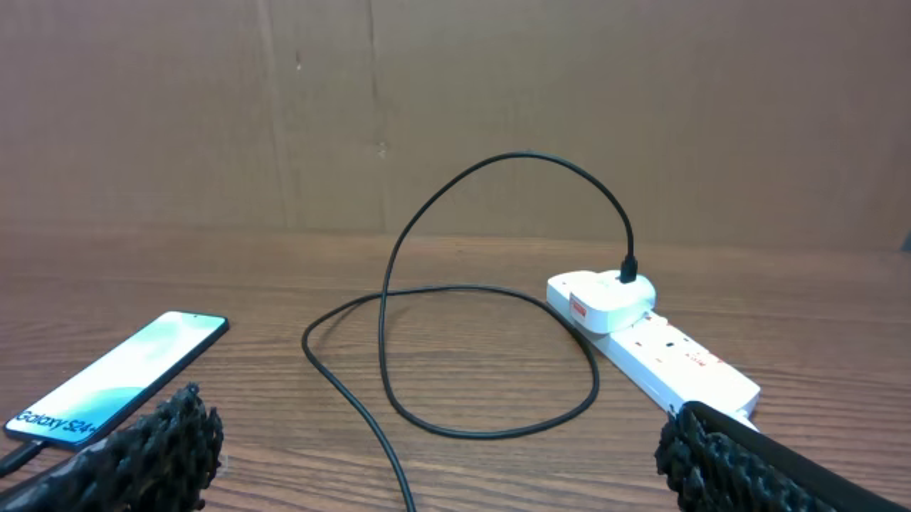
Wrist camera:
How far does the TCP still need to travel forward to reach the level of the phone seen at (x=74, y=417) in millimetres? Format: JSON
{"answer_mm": 181}
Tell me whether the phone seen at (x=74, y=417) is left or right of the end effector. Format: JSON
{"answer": "left"}
